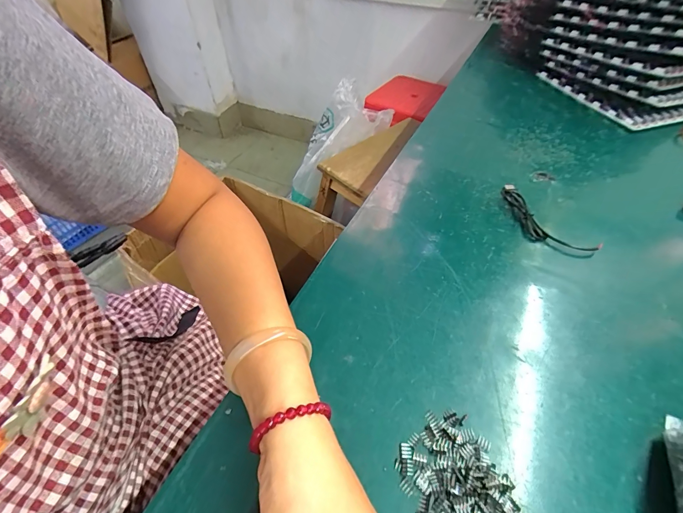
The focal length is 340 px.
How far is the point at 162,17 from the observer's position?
1.43 meters

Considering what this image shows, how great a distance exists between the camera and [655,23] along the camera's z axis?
1.841ft

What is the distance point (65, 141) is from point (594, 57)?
0.83 metres

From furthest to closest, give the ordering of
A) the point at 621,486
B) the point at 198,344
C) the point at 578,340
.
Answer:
the point at 198,344
the point at 578,340
the point at 621,486

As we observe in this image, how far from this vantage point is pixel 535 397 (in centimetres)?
27.9

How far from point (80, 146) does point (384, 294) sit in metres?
0.26

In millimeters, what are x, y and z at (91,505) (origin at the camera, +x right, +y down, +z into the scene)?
(-190, 189, 258)

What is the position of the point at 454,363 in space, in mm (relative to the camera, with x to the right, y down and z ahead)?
(97, 92, 293)

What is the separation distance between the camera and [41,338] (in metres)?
0.18

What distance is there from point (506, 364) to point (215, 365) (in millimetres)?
315

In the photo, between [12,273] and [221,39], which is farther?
[221,39]

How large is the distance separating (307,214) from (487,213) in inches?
17.35

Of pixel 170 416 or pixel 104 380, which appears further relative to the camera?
pixel 170 416

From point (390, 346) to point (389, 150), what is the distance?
0.73 metres

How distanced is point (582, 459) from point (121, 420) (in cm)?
37.7

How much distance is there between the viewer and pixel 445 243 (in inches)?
15.17

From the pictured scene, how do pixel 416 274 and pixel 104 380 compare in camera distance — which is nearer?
pixel 104 380

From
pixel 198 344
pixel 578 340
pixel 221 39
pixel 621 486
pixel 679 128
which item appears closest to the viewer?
pixel 621 486

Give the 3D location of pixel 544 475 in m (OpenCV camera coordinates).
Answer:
(0.145, 0.157, 0.243)

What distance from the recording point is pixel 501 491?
227 millimetres

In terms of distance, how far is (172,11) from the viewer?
1400 millimetres

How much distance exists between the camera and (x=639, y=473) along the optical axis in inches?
9.73

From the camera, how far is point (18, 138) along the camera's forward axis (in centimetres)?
17.5
